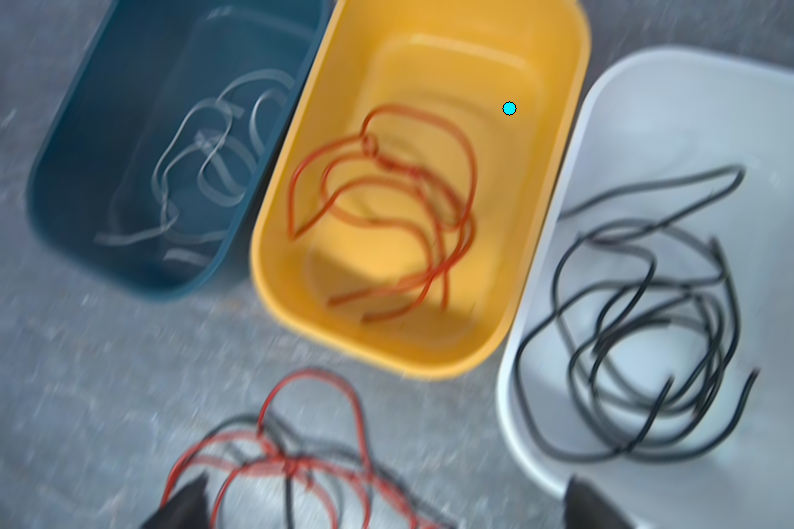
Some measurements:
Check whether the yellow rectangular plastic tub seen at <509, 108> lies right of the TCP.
yes
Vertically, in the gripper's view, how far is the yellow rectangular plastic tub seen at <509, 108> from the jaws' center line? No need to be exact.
up 5cm
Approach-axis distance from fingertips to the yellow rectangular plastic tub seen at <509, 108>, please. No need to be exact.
~26cm
